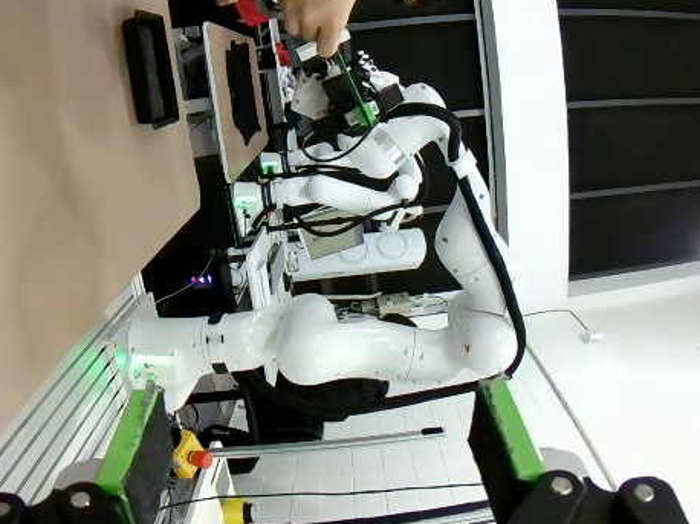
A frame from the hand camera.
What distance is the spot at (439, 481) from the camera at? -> ~3.36 m.
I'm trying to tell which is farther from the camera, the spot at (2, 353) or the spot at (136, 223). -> The spot at (136, 223).
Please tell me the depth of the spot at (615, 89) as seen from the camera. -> ~4.56 m.
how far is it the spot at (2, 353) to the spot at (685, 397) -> ~4.29 m.
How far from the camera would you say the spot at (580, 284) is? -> ~5.18 m.
